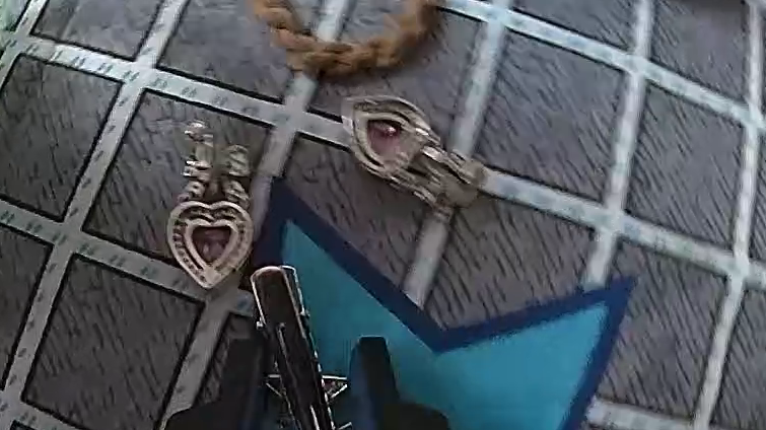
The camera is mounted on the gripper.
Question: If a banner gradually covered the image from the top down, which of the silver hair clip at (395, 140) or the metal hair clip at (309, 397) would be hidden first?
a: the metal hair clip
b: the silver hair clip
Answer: b

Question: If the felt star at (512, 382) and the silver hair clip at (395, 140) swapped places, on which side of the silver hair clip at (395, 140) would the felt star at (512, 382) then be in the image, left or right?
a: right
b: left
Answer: b

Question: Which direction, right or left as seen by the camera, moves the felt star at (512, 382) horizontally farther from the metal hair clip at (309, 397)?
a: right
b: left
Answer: a

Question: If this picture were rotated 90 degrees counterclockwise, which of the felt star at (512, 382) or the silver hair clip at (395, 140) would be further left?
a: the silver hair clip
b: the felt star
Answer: a

